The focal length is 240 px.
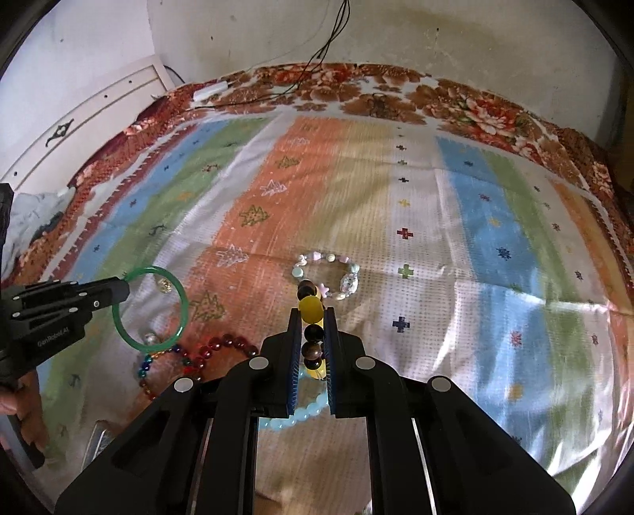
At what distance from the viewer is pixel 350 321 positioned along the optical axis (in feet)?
0.70

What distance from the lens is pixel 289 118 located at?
50.4cm

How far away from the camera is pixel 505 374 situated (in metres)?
0.17

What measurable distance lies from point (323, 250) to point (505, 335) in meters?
0.22

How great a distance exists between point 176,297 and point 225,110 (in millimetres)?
624

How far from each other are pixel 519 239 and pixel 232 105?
2.647 feet

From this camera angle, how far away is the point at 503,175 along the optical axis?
0.36 meters

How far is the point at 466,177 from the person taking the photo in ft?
1.15

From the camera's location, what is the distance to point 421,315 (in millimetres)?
212

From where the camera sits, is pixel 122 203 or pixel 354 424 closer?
pixel 354 424

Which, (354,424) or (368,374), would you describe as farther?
(354,424)

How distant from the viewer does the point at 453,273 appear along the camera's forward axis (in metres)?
0.23

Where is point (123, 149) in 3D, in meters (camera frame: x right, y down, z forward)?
(-0.603, -0.345, 0.528)

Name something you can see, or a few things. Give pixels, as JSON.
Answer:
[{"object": "pastel charm bracelet", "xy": [328, 275]}, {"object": "yellow-and-black bead bracelet", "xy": [311, 309]}]

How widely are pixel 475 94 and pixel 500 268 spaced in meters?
0.69

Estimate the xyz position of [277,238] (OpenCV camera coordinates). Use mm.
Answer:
(-44, -24, 281)

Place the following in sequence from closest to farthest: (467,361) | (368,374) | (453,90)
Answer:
(368,374) < (467,361) < (453,90)

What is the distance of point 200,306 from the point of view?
9.05 inches
